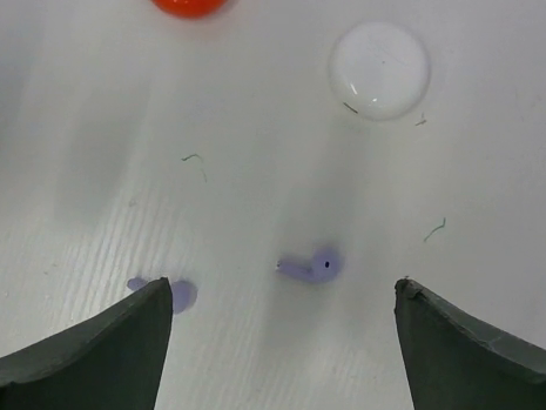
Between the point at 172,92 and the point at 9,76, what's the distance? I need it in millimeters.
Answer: 85 millimeters.
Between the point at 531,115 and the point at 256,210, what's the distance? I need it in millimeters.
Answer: 158 millimeters.
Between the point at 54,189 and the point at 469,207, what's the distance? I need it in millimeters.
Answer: 220 millimeters.
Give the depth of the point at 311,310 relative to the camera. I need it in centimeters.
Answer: 23.8 centimeters.
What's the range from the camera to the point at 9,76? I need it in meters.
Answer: 0.248 meters.
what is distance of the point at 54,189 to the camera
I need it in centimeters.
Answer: 24.4 centimeters.
